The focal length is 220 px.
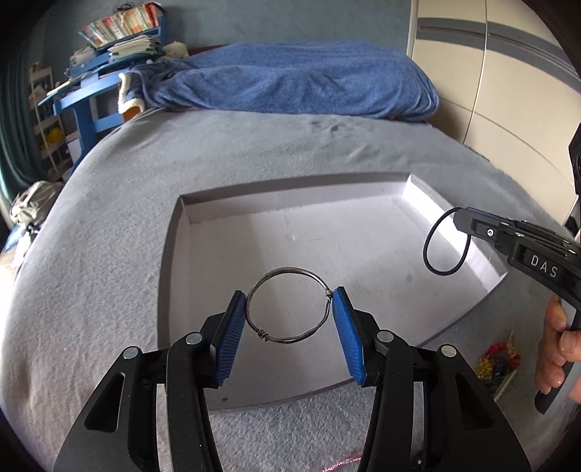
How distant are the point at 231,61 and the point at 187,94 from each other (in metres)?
0.33

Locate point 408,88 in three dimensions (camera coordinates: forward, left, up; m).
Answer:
(0.682, -0.493, 0.637)

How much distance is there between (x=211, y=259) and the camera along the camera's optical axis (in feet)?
0.61

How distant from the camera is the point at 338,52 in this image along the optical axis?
30.65 inches

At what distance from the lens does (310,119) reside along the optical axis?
59.5 cm

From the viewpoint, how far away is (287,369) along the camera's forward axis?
0.407 ft

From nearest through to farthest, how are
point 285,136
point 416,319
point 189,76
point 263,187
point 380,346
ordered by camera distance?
point 380,346 → point 416,319 → point 263,187 → point 285,136 → point 189,76

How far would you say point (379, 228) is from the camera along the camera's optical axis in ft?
0.75

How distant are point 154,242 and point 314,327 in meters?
0.17

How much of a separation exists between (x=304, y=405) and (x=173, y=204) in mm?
253

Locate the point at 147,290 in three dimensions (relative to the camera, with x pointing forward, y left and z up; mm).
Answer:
(158, 121, -42)

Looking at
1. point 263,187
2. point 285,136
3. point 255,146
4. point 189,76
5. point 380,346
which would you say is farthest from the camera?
point 189,76

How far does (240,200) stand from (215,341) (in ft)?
0.56

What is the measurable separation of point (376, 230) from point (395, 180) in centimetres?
9.2

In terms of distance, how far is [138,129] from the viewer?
0.45 m

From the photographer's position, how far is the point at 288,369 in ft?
0.41

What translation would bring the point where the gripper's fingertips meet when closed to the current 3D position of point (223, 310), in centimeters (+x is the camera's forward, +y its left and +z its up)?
(2.1, 4.8, -1.7)

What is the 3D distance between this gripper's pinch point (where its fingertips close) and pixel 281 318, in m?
0.03

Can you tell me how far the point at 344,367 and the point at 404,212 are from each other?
0.20m

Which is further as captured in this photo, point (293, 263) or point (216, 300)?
point (293, 263)

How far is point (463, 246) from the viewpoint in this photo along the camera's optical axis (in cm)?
20.1

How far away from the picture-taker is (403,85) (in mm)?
681

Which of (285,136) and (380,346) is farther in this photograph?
(285,136)

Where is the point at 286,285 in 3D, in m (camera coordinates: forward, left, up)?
(0.173, 0.003, -0.036)

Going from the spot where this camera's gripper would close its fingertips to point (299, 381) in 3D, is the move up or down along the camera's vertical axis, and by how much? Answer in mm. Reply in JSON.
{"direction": "down", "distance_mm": 52}

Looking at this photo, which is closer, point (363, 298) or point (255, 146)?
point (363, 298)

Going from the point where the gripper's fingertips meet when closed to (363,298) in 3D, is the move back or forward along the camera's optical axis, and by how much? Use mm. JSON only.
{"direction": "forward", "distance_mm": 36}
